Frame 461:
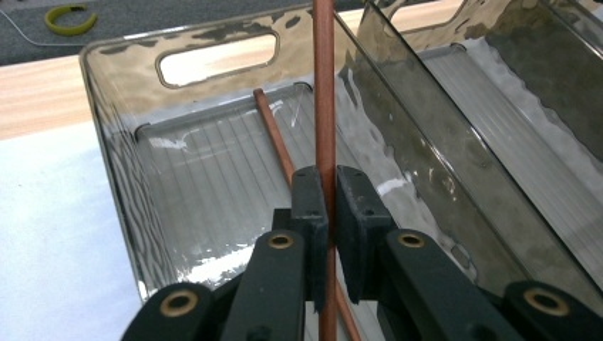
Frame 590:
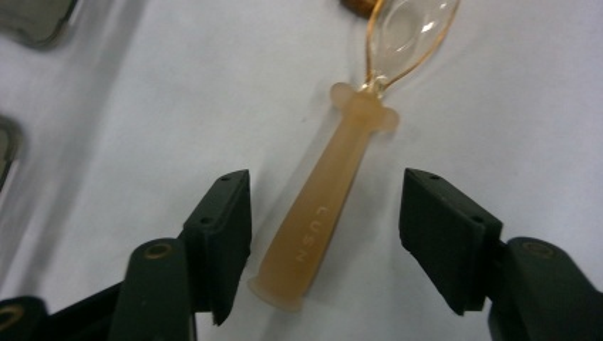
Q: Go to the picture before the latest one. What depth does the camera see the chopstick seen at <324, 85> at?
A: The camera is 92 millimeters from the chopstick seen at <324, 85>.
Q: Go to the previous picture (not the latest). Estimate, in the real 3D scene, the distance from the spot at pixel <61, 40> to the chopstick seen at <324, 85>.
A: 1449 millimeters or so.
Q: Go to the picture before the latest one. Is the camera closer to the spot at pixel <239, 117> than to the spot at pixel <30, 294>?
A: nope
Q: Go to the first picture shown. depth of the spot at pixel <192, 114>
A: Roughly 241 millimeters from the viewpoint.
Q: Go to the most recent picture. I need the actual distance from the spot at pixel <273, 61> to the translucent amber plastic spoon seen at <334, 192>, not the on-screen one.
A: About 56 millimeters.
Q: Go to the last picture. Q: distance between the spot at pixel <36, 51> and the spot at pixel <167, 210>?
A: Roughly 79 millimeters.
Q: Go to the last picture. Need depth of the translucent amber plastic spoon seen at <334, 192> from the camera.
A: 110 millimeters or so.
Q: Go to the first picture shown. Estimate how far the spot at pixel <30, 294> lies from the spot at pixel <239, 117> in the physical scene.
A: The distance is about 170 millimeters.
